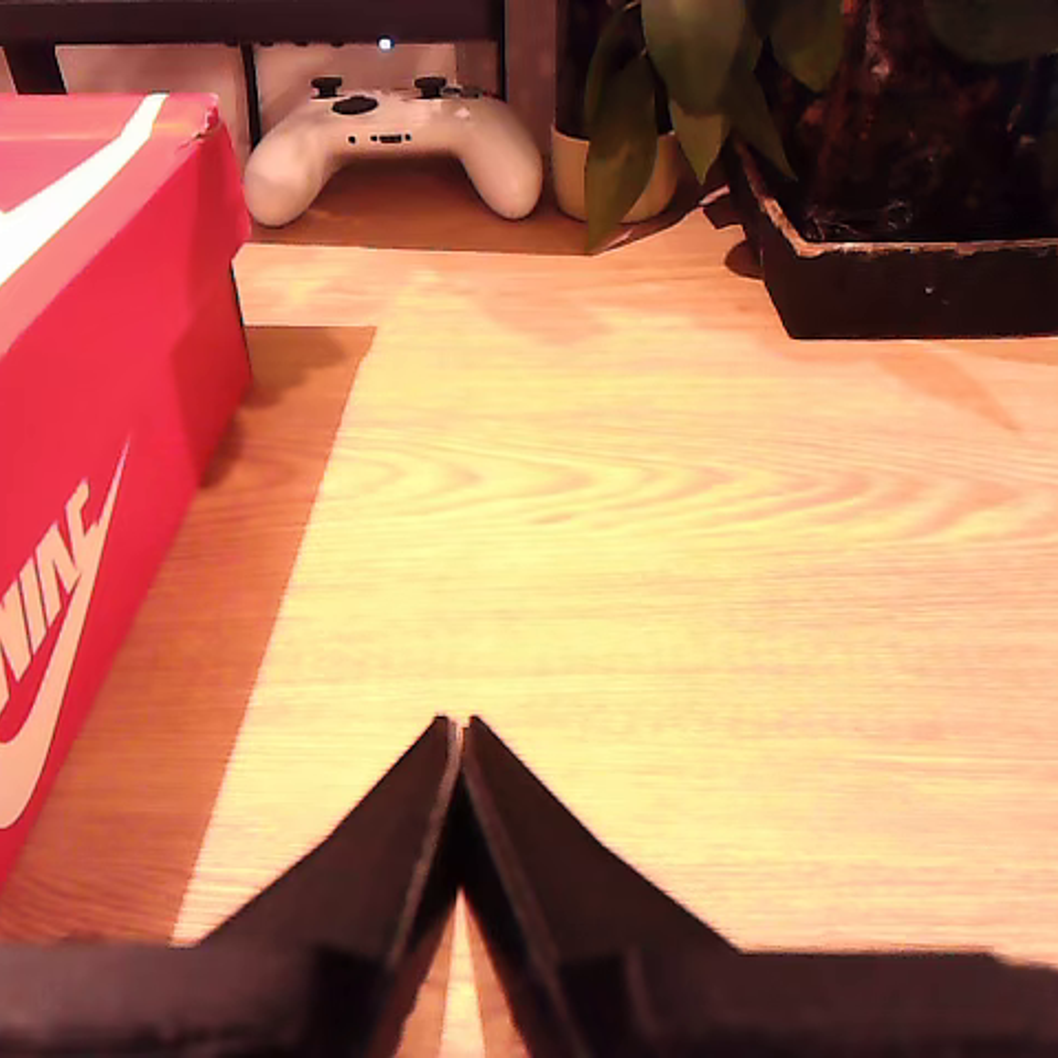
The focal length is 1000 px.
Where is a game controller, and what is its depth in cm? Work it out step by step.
Pixel: (470, 126)
Endpoints: (253, 153), (533, 145)
Span in the image = √((533 - 253)² + (153 - 145)²) = 280 px
True span ≈ 14.7 cm
Distance = focal length × true span / span in the image = 1000 × 14.7 / 280 = 52.5 cm
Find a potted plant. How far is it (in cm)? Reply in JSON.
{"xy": [907, 203], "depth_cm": 45.1}
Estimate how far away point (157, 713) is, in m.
0.281
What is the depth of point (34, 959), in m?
0.057
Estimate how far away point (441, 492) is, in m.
0.353
